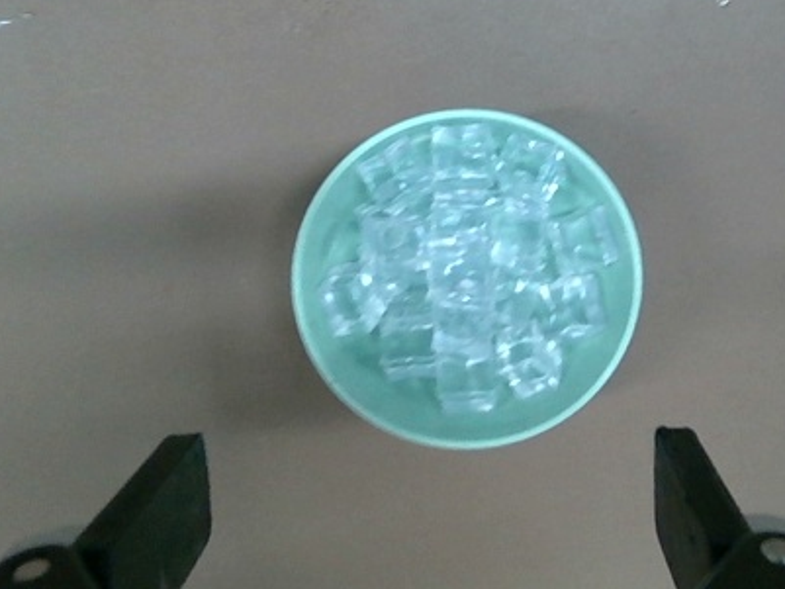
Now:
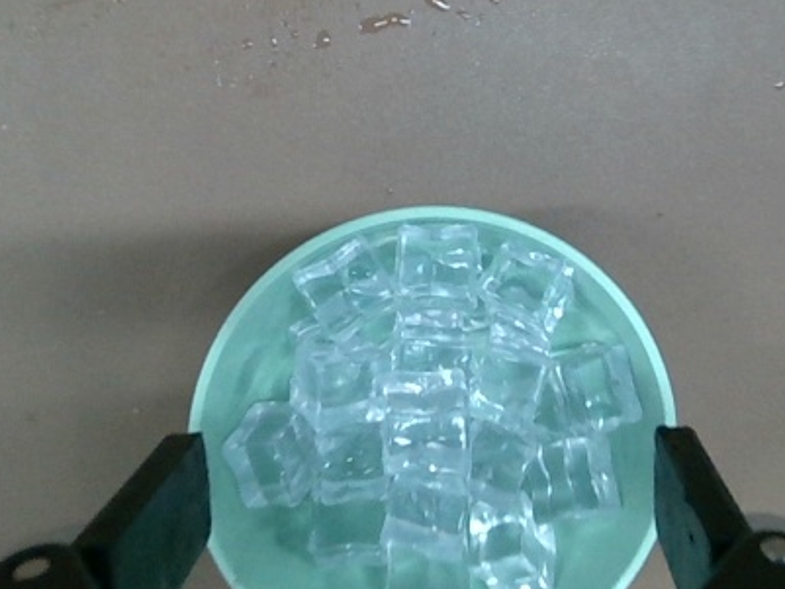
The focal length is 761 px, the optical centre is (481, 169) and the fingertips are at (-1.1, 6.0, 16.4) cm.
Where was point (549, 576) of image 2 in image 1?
[555, 378]
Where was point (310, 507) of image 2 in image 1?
[379, 335]
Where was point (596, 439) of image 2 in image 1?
[586, 279]
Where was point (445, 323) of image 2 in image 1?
[470, 198]
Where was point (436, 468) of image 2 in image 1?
[470, 298]
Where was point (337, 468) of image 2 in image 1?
[397, 306]
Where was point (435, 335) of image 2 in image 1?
[463, 206]
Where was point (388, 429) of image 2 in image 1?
[433, 273]
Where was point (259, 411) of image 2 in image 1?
[338, 269]
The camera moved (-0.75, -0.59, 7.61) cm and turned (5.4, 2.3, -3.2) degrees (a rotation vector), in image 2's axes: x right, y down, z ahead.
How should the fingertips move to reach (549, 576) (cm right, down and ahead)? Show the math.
In image 1: (555, 378)
Lens distortion: small
Without the rotation = (555, 378) rotated by (-5.4, -2.3, 3.2) degrees = (512, 460)
Shift in y = 460 - 576 = -116 px
Pixels from centre = 460 - 169 = 291 px
Depth = (focal length × move down - pixels from centre × move ahead) / shift = (761 × (-0.59) - 291 × 7.61) / (-116) = (-448.99 - 2214.51) / (-116) = -2663.5 / (-116) = 23.0 cm
Right of the camera ≈ 2.0 cm
Down from the camera ≈ 12.5 cm
Offset = (right, down, depth) - fingertips = (2.0, 12.5, 23.0) - (-1.1, 6.0, 16.4) = (3.1, 6.5, 6.6) cm
Between the fingers? no
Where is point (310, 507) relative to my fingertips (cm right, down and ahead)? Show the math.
In image 1: (379, 335)
Lens distortion: small
Without the rotation = (379, 335) rotated by (-5.4, -2.3, 3.2) degrees = (333, 406)
Shift in y = 406 - 507 = -101 px
Pixels from centre = 406 - 169 = 237 px
Depth = (focal length × move down - pixels from centre × move ahead) / shift = (761 × (-0.59) - 237 × 7.61) / (-101) = (-448.99 - 1803.57) / (-101) = -2252.56 / (-101) = 22.3 cm
Right of the camera = (x - centre x) × depth / focal length = (310 - 481) × 22.3 / 761 = -5.0 cm
Down from the camera = (y - centre y) × depth / focal length = (507 - 169) × 22.3 / 761 = 9.9 cm
Offset = (right, down, depth) - fingertips = (-5.0, 9.9, 22.3) - (-1.1, 6.0, 16.4) = (-3.9, 3.9, 5.9) cm
Between the fingers? no
